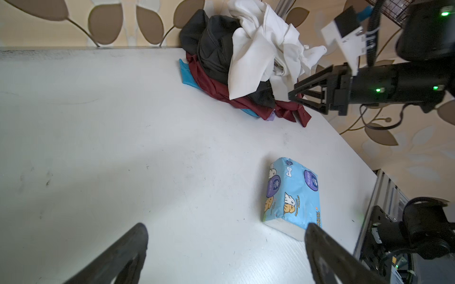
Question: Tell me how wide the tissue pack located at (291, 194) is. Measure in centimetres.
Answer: About 10.9 cm, judging by the image.

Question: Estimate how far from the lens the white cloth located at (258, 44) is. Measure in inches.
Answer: Its depth is about 16.2 in.

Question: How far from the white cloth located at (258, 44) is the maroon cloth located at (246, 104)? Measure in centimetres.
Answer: Looks like 14.8 cm.

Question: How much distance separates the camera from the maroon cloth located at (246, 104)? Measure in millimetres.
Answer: Estimated at 474 mm.

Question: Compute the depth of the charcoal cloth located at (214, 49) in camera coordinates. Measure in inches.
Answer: Roughly 17.5 in.

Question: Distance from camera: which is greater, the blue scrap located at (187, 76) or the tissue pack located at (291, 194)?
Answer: The blue scrap, it's more distant.

